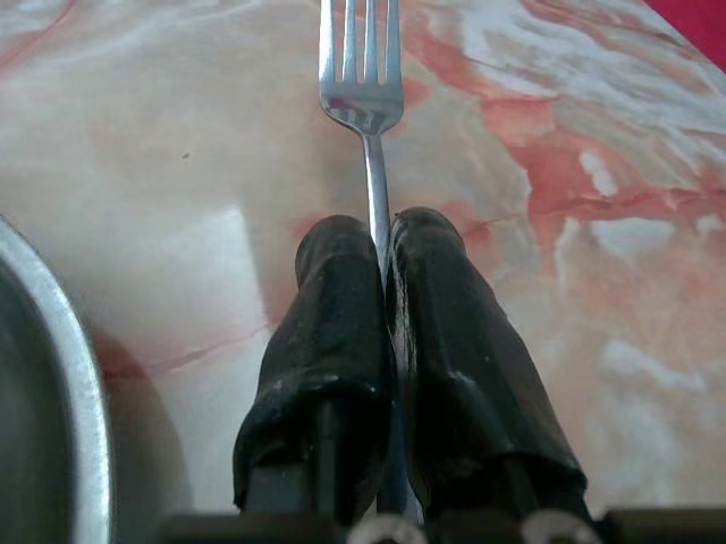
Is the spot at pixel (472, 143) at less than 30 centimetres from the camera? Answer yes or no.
Yes
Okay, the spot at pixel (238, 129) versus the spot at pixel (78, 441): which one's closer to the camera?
The spot at pixel (78, 441)
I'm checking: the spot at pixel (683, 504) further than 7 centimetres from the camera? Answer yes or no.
Yes
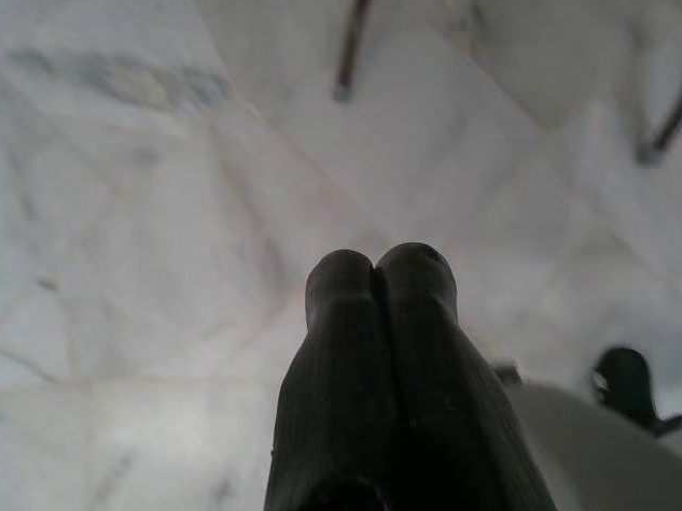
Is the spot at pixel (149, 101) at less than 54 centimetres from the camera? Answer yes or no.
No
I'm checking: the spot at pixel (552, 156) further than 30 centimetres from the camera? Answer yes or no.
Yes
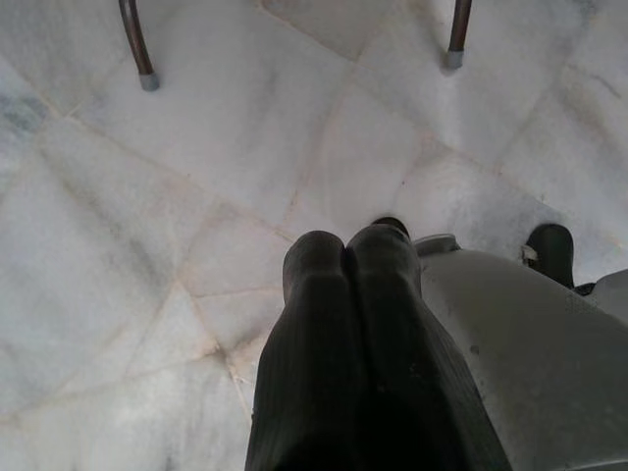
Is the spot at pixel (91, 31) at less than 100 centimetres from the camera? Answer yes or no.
Yes
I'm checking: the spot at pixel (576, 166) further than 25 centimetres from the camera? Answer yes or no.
Yes
